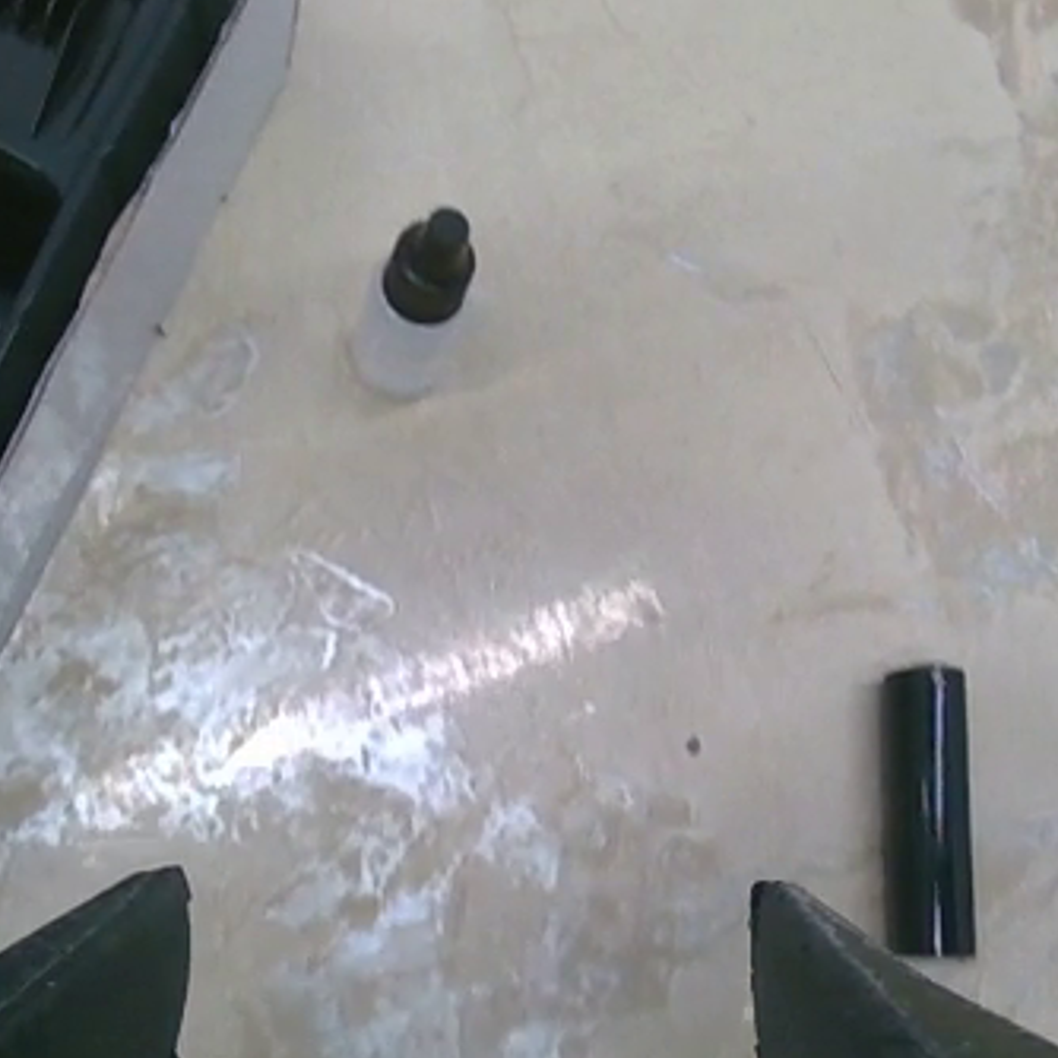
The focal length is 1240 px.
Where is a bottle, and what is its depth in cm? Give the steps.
Location: (403, 337)
Edge pixels: (371, 285), (458, 315)
Size in the image = sqrt((458 - 371)^2 + (315 - 285)^2) = 92 px
True size ≈ 1.8 cm
Depth = focal length * true size / size in the image = 1240 * 1.8 / 92 = 24.3 cm
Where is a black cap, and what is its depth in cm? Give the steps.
Location: (432, 267)
Edge pixels: (409, 321), (455, 213)
Size in the image = sqrt((455 - 409)^2 + (321 - 213)^2) = 117 px
True size ≈ 2.3 cm
Depth = focal length * true size / size in the image = 1240 * 2.3 / 117 = 24.4 cm
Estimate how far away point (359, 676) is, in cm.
25.7
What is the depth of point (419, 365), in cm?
25.5
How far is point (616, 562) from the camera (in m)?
0.278
